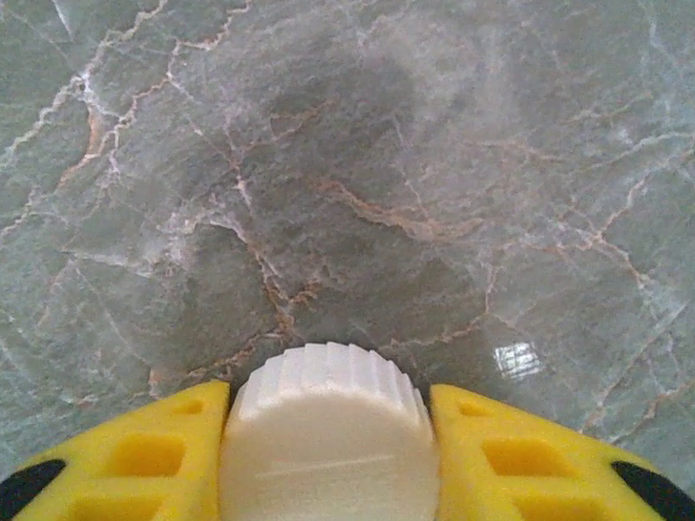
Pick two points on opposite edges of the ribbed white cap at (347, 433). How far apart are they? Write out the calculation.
Real span ≈ 3.5 cm
Endpoints: (225, 433), (433, 433)
Span in the image = 433 - 225 = 208 px
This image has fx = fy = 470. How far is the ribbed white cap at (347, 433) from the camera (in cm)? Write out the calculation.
Depth = focal length × real span / span in the image = 470 × 3.5 / 208 = 7.9 cm
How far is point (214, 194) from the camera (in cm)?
8.7
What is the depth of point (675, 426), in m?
0.099
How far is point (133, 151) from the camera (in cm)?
8.5
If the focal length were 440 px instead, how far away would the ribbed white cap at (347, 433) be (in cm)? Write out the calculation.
Depth = focal length × real span / span in the image = 440 × 3.5 / 208 = 7.4 cm
